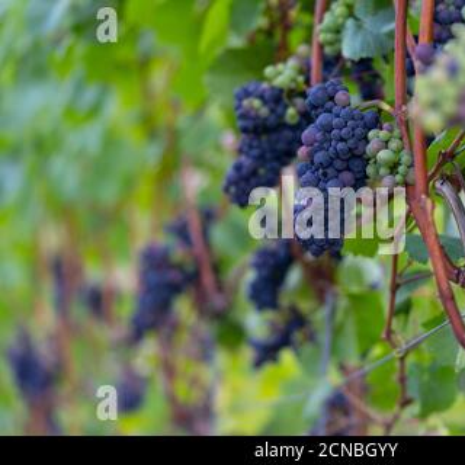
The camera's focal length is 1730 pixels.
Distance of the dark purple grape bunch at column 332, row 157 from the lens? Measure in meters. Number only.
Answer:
1.367
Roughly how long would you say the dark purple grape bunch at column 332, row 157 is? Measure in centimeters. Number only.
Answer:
14.0
